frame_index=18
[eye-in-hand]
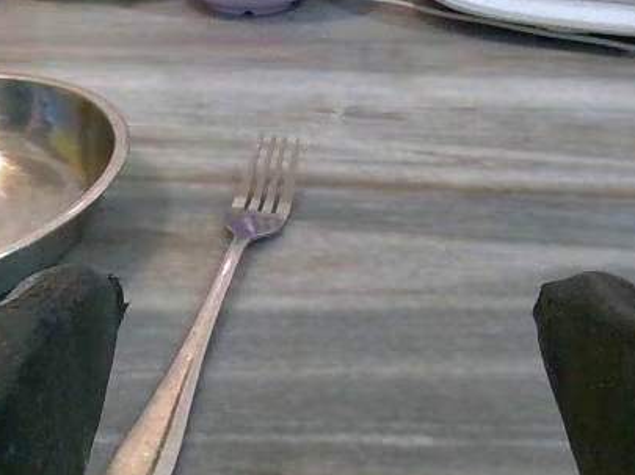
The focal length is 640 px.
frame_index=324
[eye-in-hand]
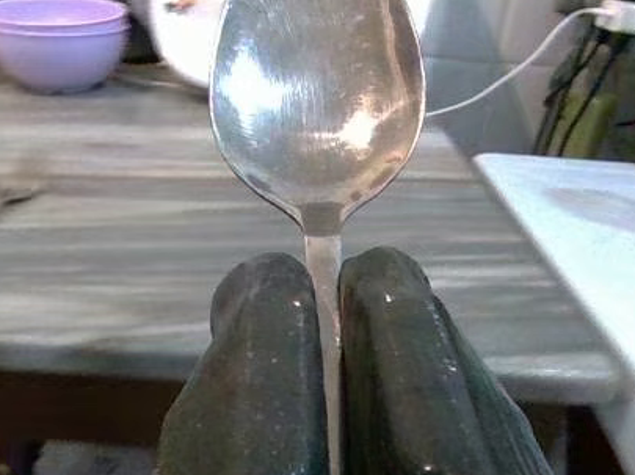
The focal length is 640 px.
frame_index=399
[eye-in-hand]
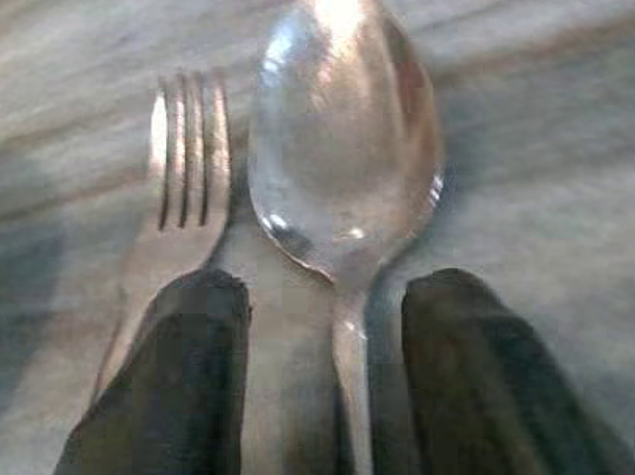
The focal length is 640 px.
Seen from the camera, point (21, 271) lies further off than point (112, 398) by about 79 mm.
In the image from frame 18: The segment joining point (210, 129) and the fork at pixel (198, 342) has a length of 136 mm.
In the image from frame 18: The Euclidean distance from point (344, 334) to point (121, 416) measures 69 mm.
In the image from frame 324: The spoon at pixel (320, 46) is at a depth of 124 mm.
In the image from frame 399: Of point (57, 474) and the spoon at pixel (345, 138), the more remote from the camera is the spoon at pixel (345, 138).
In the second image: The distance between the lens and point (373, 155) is 121 mm.
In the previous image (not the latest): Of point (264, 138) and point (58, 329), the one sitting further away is point (58, 329).
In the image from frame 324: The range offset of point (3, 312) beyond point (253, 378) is 220 mm.
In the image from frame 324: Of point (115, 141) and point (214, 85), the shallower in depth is point (214, 85).
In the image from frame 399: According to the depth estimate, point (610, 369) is 81 mm from the camera.
